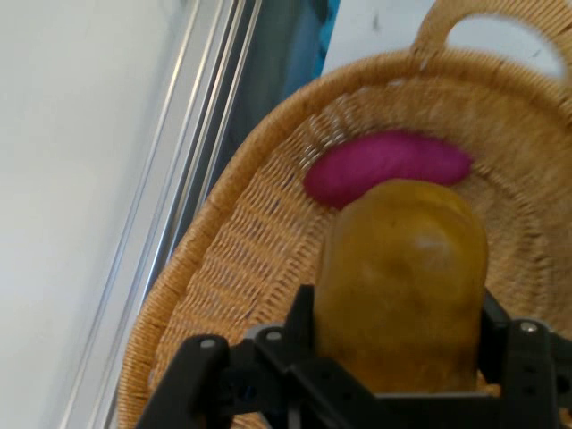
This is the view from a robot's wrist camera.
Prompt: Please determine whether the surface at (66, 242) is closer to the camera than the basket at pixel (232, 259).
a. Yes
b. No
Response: b.

